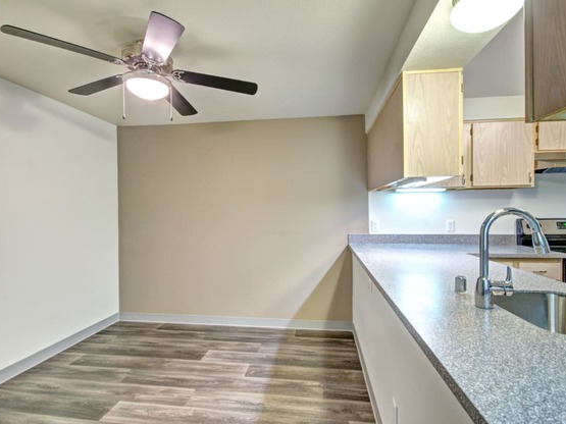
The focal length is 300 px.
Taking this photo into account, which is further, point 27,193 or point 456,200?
point 456,200

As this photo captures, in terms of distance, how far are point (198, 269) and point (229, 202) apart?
895 mm

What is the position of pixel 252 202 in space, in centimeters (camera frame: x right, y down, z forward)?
(-36, -11, 348)

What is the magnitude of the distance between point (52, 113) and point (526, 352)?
12.2 feet

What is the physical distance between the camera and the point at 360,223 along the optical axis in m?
3.36

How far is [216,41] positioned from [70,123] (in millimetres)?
2066

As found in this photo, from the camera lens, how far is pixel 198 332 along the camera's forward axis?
3.29m

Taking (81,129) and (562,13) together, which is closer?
(562,13)

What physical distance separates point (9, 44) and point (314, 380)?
320 centimetres

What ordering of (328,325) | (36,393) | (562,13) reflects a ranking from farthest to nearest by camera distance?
(328,325) > (36,393) > (562,13)

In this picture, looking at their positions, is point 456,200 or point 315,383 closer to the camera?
point 315,383

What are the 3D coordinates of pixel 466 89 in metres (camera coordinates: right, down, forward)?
(1.70, -1.14, 2.80)

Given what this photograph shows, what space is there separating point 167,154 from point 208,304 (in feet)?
6.15

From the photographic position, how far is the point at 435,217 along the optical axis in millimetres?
3174

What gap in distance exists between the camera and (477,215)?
311cm

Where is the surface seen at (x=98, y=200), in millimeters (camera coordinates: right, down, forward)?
(-2103, -133, 3340)

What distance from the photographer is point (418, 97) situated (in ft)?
6.16

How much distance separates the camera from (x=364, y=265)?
208 cm

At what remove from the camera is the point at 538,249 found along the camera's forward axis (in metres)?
1.11

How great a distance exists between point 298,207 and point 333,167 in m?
0.61

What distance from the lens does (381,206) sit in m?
3.30

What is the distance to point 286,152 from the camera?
3.45 metres

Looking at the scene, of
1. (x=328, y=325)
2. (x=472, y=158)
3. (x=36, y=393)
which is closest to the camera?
(x=36, y=393)
